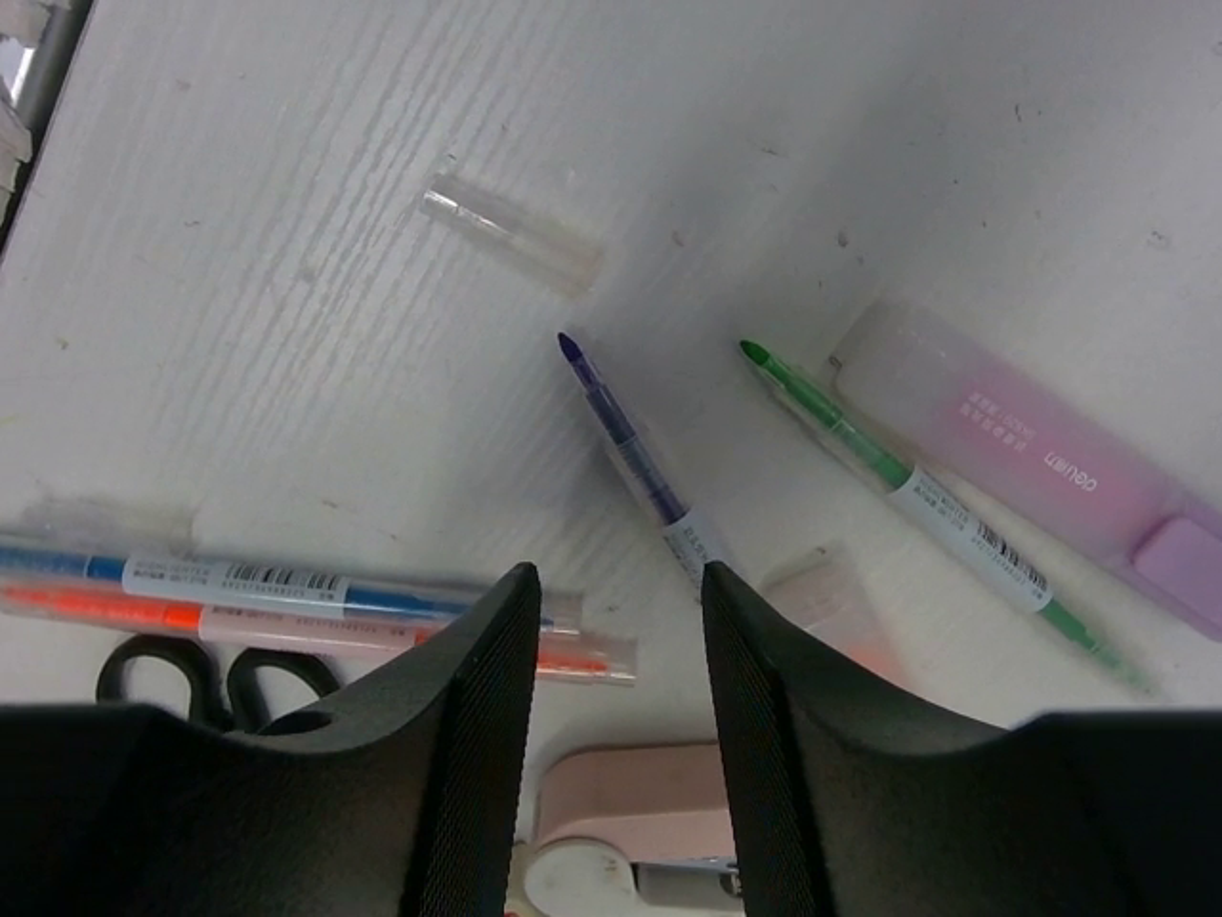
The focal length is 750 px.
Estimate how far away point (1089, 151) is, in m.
0.139
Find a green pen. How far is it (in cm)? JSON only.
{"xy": [913, 491], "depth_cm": 16.0}
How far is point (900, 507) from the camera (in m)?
0.165
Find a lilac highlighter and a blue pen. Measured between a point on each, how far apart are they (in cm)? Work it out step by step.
Lilac highlighter: pixel (913, 373), depth ≈ 14.9 cm
Blue pen: pixel (287, 591), depth ≈ 16.7 cm
Difference across the image ≈ 14.1 cm
Depth difference = 16.7 - 14.9 = 1.8 cm
Straight-line distance = √(difference across the image² + depth difference²) = √(14.1² + 1.8²) = 14.2 cm
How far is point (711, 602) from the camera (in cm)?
12.9
